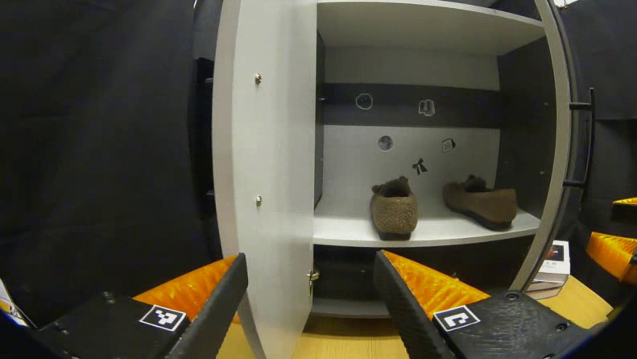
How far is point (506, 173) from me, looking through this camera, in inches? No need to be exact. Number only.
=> 22
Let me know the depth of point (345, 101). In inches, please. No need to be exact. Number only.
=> 25
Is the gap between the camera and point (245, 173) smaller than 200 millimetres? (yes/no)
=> yes
